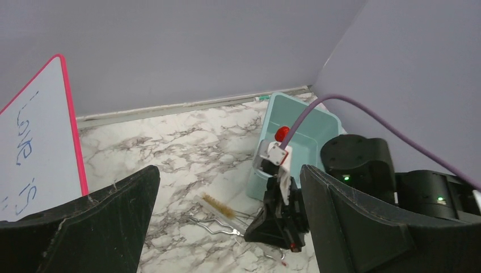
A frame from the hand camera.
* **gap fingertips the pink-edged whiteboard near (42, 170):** 34 cm.
